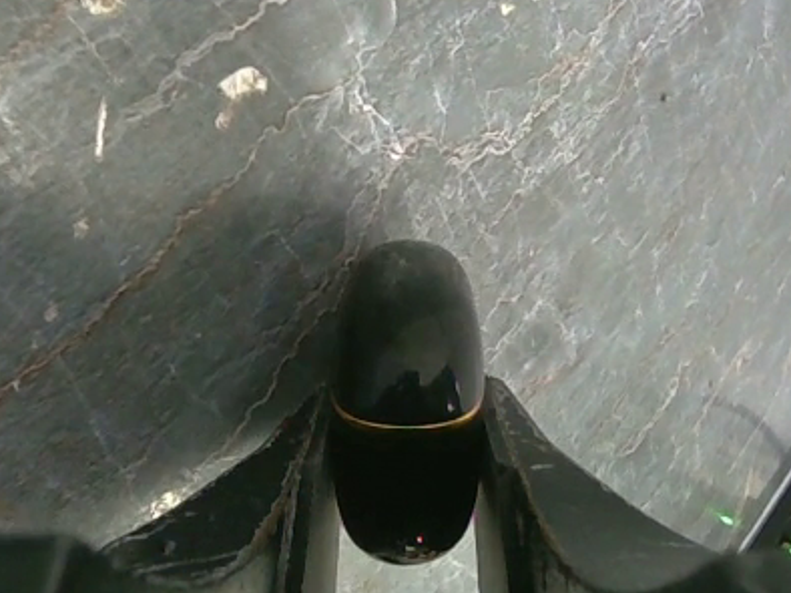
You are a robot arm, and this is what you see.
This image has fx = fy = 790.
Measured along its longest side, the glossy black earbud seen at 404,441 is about 2 inches.
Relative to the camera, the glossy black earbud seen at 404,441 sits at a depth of 5 inches.
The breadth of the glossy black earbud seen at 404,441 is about 1 inch.
